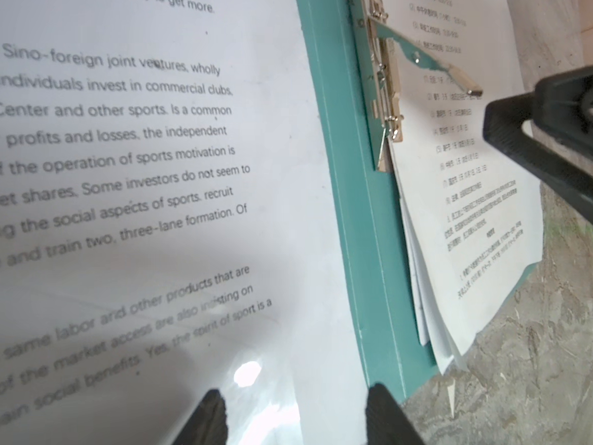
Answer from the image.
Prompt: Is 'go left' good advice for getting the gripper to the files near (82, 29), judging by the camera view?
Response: Yes.

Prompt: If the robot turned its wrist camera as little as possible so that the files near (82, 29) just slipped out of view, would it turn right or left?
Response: Right.

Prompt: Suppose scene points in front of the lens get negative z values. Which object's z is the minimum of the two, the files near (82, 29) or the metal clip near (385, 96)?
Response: The metal clip.

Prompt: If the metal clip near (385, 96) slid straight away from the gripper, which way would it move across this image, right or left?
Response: Right.

